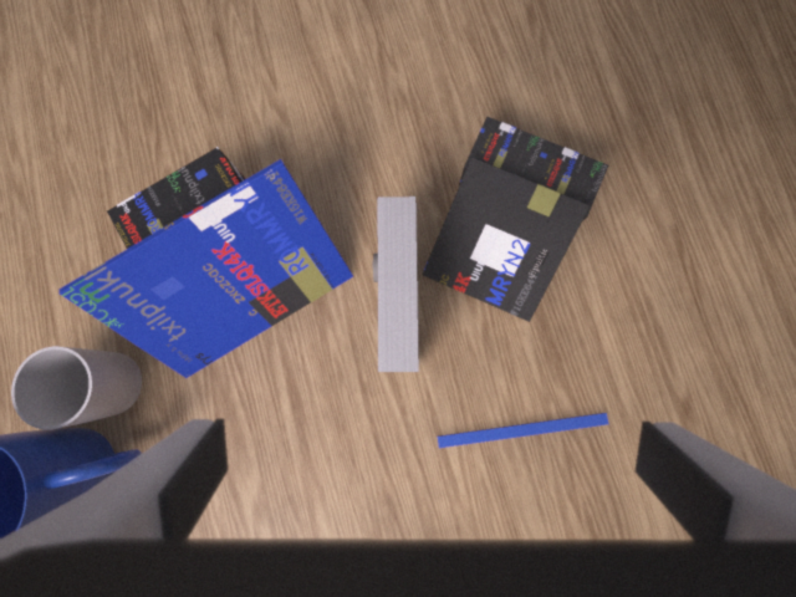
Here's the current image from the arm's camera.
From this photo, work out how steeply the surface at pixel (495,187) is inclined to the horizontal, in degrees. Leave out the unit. 24
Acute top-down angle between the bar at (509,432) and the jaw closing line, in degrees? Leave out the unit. 8
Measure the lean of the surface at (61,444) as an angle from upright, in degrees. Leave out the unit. 3
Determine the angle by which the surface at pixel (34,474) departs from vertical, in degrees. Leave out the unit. 0
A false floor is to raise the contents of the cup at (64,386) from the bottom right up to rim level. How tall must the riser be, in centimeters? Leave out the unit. 6
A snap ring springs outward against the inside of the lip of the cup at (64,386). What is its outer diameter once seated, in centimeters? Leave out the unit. 5
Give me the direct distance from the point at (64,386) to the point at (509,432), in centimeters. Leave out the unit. 35
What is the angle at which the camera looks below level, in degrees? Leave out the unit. 82
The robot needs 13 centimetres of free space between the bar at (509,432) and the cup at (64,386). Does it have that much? yes
